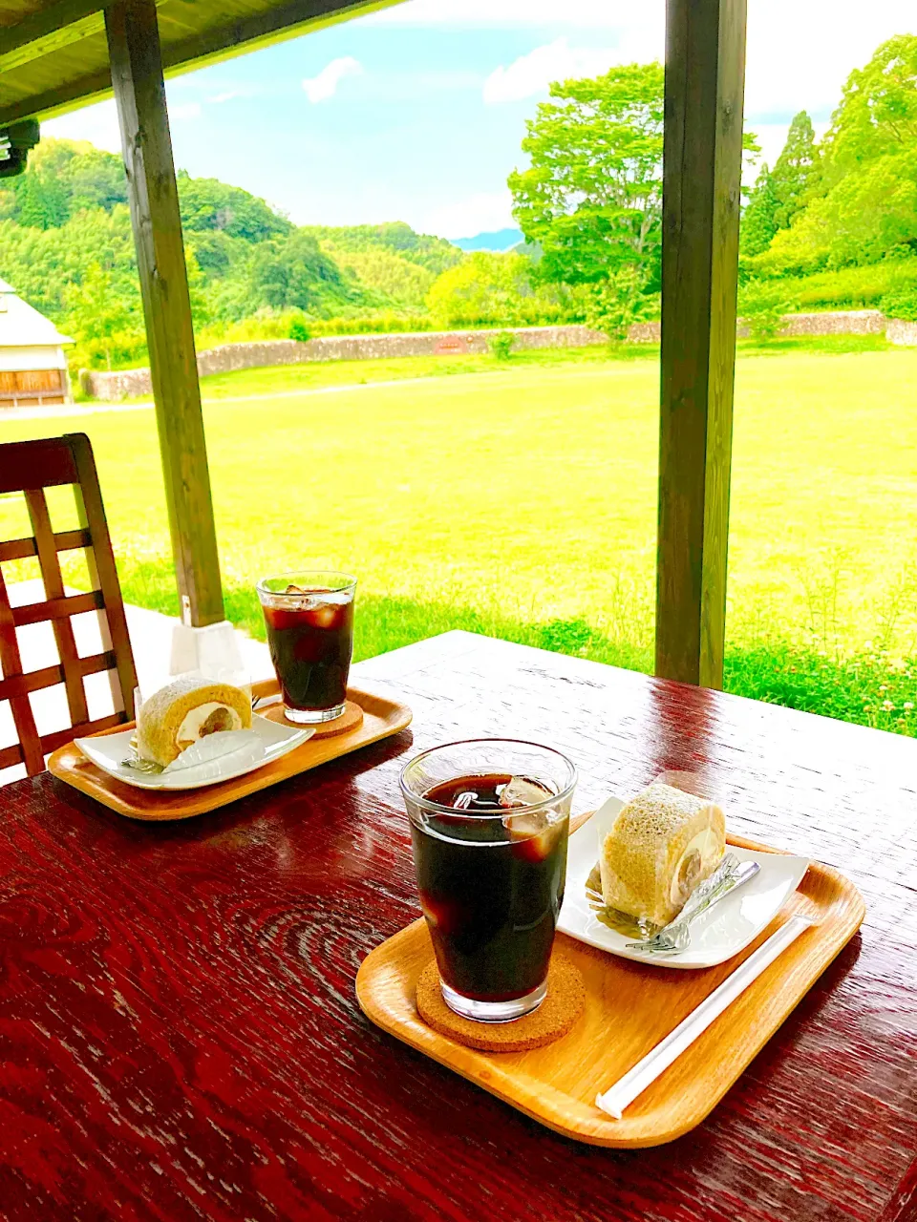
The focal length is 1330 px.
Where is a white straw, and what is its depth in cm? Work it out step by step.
Pixel: (698, 1021)
Opposite edges: (603, 1109), (803, 916)
Size in the image = √((803 − 603)² + (1109 − 916)²) = 278 px
Physical size ≈ 14.8 cm
Depth = focal length × physical size / size in the image = 1330 × 14.8 / 278 = 70.8 cm
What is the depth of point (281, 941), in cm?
82.0
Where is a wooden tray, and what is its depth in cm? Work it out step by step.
Pixel: (625, 1021)
Opposite edges: (383, 1029), (856, 930)
Size in the image = √((856 − 383)² + (1029 − 930)²) = 483 px
Physical size ≈ 26.0 cm
Depth = focal length × physical size / size in the image = 1330 × 26.0 / 483 = 71.6 cm
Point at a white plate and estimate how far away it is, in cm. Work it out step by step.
Pixel: (704, 928)
Opposite edges: (565, 898), (778, 911)
Size in the image = √((778 − 565)² + (911 − 898)²) = 213 px
Physical size ≈ 12.9 cm
Depth = focal length × physical size / size in the image = 1330 × 12.9 / 213 = 80.5 cm
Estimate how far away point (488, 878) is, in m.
0.71
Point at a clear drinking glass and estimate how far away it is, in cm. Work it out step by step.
Pixel: (489, 868)
Opposite edges: (487, 738), (494, 1021)
Size in the image = √((494 − 487)² + (1021 − 738)²) = 283 px
Physical size ≈ 15.4 cm
Depth = focal length × physical size / size in the image = 1330 × 15.4 / 283 = 72.4 cm
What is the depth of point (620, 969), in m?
0.77
